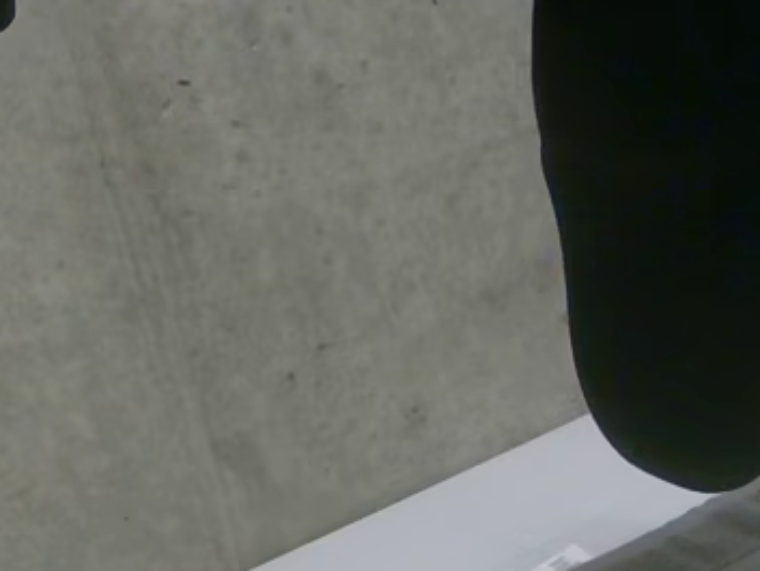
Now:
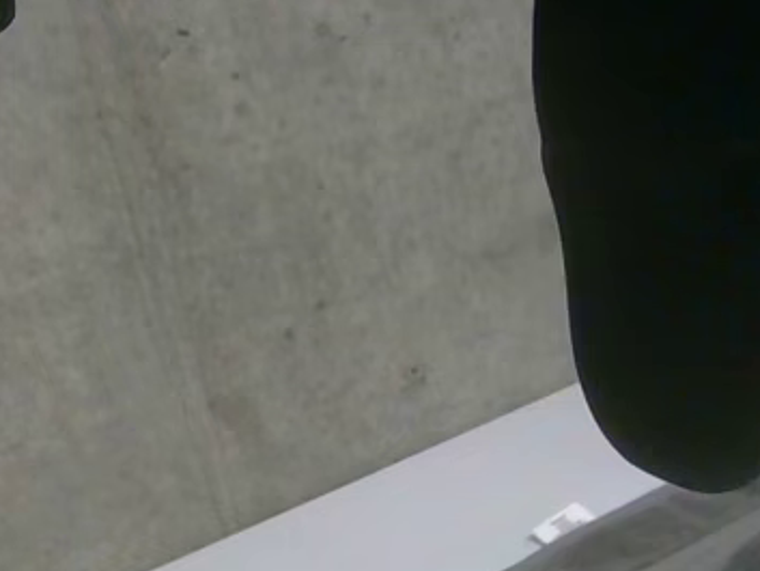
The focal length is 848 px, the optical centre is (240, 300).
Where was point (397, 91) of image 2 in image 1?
[394, 136]
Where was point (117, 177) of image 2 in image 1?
[120, 225]
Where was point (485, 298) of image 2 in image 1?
[484, 337]
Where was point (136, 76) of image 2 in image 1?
[138, 126]
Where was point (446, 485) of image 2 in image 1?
[448, 526]
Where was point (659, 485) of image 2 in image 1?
[658, 527]
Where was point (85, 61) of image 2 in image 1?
[88, 112]
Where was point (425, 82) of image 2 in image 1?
[421, 127]
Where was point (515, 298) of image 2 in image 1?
[514, 337]
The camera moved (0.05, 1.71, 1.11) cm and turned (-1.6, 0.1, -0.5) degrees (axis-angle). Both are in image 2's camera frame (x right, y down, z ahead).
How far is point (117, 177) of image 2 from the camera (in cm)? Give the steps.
In image 1: (120, 225)
Lens distortion: small
Corrected for the turn = (120, 225) rotated by (1.6, -0.1, 0.5) degrees = (119, 200)
Shift in y = 200 − 177 = 23 px
Pixels from centre = 200 − 300 = -100 px
Depth = (focal length × move down − pixels from centre × move ahead) / shift = (848 × 1.71 − (-100) × 1.11) / 23 = (1450.08 − (-111)) / 23 = 1561.08 / 23 = 67.9 cm
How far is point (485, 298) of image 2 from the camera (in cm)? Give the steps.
In image 1: (484, 337)
Lens distortion: small
Corrected for the turn = (484, 337) rotated by (1.6, -0.1, 0.5) degrees = (482, 315)
Shift in y = 315 − 298 = 17 px
Pixels from centre = 315 − 300 = 15 px
Depth = (focal length × move down − pixels from centre × move ahead) / shift = (848 × 1.71 − 15 × 1.11) / 17 = (1450.08 − 16.65) / 17 = 1433.43 / 17 = 84.3 cm
